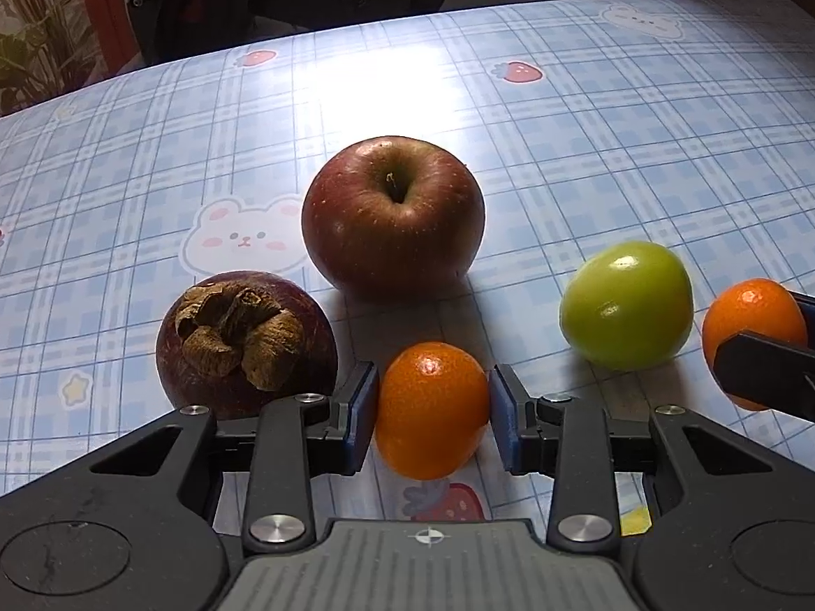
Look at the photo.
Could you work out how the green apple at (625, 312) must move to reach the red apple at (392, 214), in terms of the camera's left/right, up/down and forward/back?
7.6 cm to the left, then 3.2 cm up, then 0.6 cm forward
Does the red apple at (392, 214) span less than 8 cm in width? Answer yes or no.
Yes
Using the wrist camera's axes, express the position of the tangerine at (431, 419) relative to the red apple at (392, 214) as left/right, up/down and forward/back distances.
1.3 cm to the right, then 5.5 cm down, then 3.7 cm back
